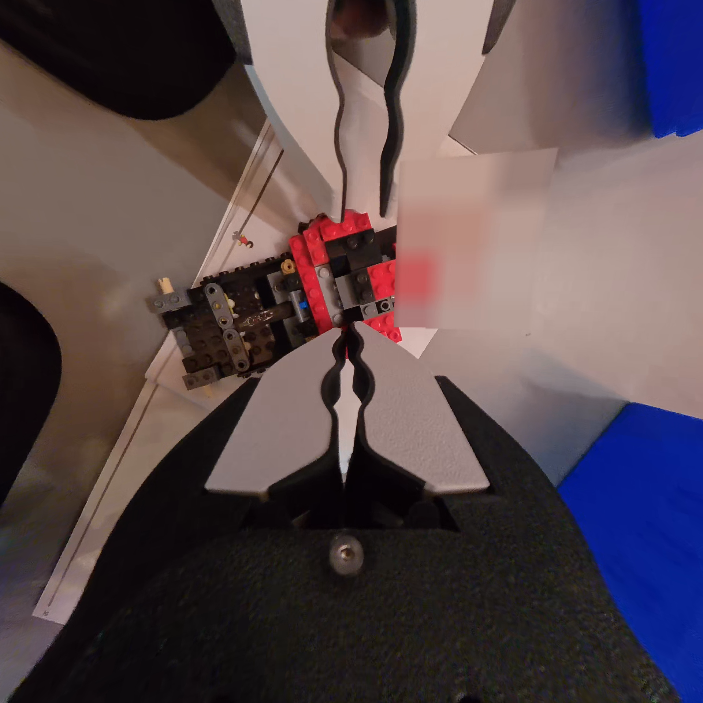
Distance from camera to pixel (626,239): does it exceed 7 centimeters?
yes

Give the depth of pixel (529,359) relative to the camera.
~18.3 centimeters

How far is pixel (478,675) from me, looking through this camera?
~3.8 centimeters

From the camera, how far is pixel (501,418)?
~19.1 centimeters

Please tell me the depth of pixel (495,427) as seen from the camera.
~7.8 centimeters

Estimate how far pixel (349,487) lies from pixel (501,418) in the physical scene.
~10.8 centimeters

